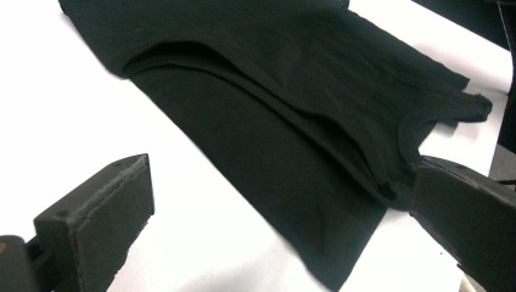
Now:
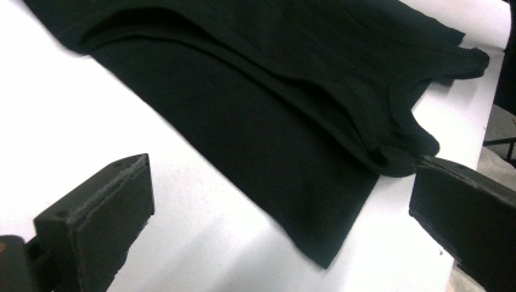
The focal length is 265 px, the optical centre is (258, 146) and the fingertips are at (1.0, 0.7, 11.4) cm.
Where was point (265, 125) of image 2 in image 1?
[283, 154]
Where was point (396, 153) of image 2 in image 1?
[403, 189]
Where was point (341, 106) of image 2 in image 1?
[353, 141]
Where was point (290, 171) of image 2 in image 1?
[304, 198]
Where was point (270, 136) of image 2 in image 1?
[287, 164]
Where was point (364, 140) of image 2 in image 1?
[374, 174]
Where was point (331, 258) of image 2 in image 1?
[341, 283]
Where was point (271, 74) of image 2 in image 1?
[290, 107]
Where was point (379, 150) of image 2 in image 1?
[387, 184]
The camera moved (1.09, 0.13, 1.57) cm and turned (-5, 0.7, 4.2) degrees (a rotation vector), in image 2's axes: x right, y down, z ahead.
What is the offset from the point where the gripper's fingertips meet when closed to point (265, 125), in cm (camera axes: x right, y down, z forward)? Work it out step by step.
In image 1: (283, 154)
Lens distortion: small
With the camera's turn undone = (283, 154) rotated by (5, -0.7, -4.2) degrees = (279, 129)
Disparity in x = 279 − 265 = 14 px
Pixels from centre = 279 − 258 = 21 px
Depth = (focal length × move right − pixels from centre × move ahead) / disparity = (265 × 1.09 − 21 × 1.57) / 14 = (288.85 − 32.97) / 14 = 255.88 / 14 = 18.3 cm
Right of the camera = (x − centre x) × depth / focal length = (265 − 258) × 18.3 / 265 = 0.5 cm
Down from the camera = (y − centre y) × depth / focal length = (125 − 146) × 18.3 / 265 = -1.5 cm
Offset = (right, down, depth) − fingertips = (0.5, -1.5, 18.3) − (1.0, 0.7, 11.4) = (-0.5, -2.2, 6.9) cm
Would the fingertips close on that exact spot? no
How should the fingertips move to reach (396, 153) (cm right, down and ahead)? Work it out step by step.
In image 1: (403, 189)
Lens distortion: small
With the camera's turn undone = (403, 189) rotated by (5, -0.7, -4.2) degrees = (399, 155)
Disparity in x = 399 − 396 = 3 px, too small to triangulate
Estimated depth ≈ 15.9 cm
Right of the camera = (x − centre x) × depth / focal length = (396 − 258) × 15.9 / 265 = 8.3 cm
Down from the camera = (y − centre y) × depth / focal length = (153 − 146) × 15.9 / 265 = 0.4 cm
Offset = (right, down, depth) − fingertips = (8.3, 0.4, 15.9) − (1.0, 0.7, 11.4) = (7.3, -0.3, 4.5) cm
Would the fingertips close on that exact spot? no
